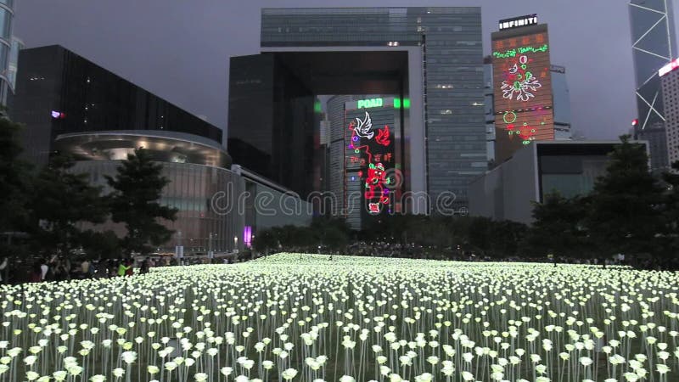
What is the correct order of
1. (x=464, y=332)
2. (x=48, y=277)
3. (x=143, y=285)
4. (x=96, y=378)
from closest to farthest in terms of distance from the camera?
(x=96, y=378), (x=464, y=332), (x=143, y=285), (x=48, y=277)

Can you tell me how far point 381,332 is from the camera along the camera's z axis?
35.4 ft

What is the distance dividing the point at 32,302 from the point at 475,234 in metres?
59.3

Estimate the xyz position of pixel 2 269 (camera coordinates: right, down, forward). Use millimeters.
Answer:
(-14702, 3421, 21516)

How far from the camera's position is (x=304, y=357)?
27.7 ft

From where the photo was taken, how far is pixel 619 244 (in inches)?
1161

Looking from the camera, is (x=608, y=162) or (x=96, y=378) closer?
(x=96, y=378)

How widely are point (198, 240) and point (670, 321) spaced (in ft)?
235

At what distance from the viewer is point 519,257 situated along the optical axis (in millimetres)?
56125

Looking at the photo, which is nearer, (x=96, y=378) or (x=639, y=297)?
(x=96, y=378)

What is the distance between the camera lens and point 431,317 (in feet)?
41.8

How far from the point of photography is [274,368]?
323 inches

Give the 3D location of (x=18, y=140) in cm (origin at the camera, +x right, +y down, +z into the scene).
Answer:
(-1366, -215, 2100)

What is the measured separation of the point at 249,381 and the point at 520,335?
7.75 meters

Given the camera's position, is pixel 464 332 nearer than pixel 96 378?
No

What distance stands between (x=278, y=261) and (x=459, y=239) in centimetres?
3484

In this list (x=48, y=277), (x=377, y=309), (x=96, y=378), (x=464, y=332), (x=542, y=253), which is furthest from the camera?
(x=542, y=253)

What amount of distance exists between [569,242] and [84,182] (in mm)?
37868

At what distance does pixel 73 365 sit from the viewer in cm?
482

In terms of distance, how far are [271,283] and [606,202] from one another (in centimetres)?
2194

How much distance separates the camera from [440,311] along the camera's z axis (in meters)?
13.2

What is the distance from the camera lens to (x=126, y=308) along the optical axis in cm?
1282

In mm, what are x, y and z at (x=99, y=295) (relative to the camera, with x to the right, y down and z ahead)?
(-6981, 3052, 14375)
